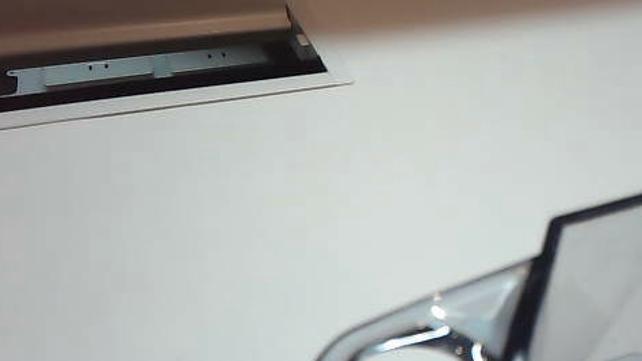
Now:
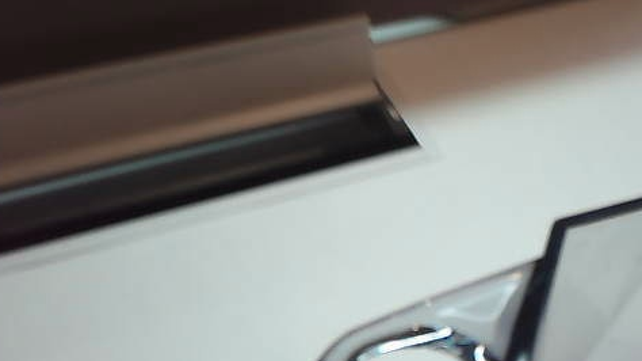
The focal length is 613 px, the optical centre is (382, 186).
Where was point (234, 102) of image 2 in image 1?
[101, 7]
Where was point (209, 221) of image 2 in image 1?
[28, 129]
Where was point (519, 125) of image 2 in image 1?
[449, 62]
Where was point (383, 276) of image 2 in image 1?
[249, 205]
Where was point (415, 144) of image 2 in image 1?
[320, 70]
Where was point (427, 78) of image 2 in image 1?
[347, 9]
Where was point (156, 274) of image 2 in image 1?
out of view
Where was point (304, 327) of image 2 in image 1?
[122, 258]
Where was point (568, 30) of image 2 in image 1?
out of view
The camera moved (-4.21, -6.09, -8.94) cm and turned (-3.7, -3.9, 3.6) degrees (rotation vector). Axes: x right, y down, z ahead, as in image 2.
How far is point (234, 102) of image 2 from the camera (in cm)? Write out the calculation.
In image 1: (101, 7)
Lens distortion: small
With the camera's turn undone = (101, 7) rotated by (3.7, 3.9, -3.6) degrees = (133, -14)
Shift in y = -14 - 102 = -116 px
Pixels from centre = -14 - 186 = -200 px
Depth = (focal length * move down - pixels from centre * move ahead) / shift = (613 * (-6.09) - (-200) * (-8.94)) / (-116) = (-3733.17 - 1788) / (-116) = -5521.17 / (-116) = 47.6 cm
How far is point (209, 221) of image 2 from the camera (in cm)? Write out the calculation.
In image 1: (28, 129)
Lens distortion: small
With the camera's turn undone = (28, 129) rotated by (3.7, 3.9, -3.6) degrees = (75, 112)
Shift in x = 75 - 209 = -134 px
Pixels from centre = 75 - 382 = -307 px
Depth = (focal length * move right - pixels from centre * move ahead) / shift = (613 * (-4.21) - (-307) * (-8.94)) / (-134) = (-2580.73 - 2744.58) / (-134) = -5325.31 / (-134) = 39.7 cm
